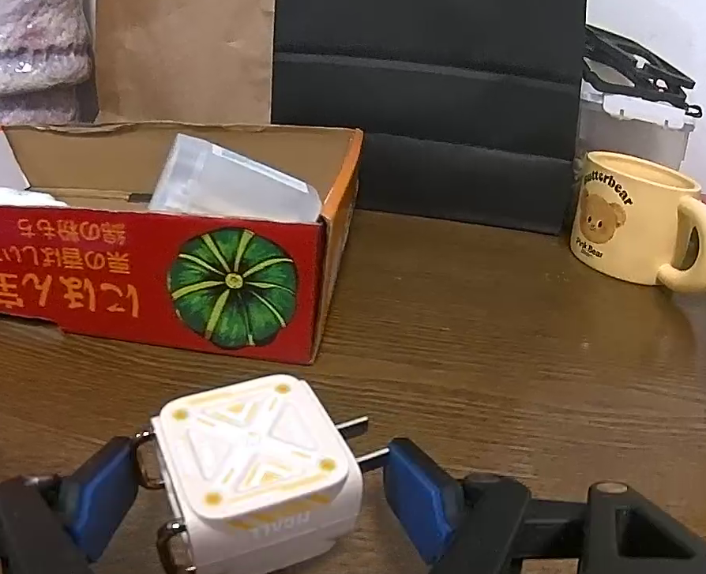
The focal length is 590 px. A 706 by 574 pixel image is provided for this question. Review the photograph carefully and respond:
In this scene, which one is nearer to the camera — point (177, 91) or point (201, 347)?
point (201, 347)

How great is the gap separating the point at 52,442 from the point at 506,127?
400 millimetres

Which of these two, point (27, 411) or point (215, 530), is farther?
point (27, 411)

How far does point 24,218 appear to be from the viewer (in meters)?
0.245

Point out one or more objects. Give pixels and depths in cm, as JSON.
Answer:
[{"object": "cream bear mug", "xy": [644, 230], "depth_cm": 38.6}, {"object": "box", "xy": [72, 270], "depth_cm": 25.7}, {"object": "round wooden table", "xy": [538, 373], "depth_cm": 28.5}, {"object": "white cube charger", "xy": [257, 471], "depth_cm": 11.7}, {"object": "black bag", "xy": [427, 41], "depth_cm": 44.1}, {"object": "brown bag", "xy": [186, 17], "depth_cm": 49.9}]

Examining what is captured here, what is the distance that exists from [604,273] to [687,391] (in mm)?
150

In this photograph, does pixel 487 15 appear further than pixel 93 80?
No

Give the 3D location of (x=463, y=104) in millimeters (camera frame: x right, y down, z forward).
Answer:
(92, -147, 455)

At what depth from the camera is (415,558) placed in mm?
177

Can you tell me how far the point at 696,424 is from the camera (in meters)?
0.251

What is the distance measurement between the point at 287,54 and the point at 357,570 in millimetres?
409

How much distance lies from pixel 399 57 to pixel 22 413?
0.380 m

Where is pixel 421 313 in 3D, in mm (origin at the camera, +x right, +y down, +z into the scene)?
(39, 15, 333)

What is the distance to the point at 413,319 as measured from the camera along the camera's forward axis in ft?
1.064

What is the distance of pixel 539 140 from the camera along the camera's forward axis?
17.93 inches

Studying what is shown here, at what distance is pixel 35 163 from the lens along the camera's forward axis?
1.548 ft

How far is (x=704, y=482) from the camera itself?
21.3 centimetres

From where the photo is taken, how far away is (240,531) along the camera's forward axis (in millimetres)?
109
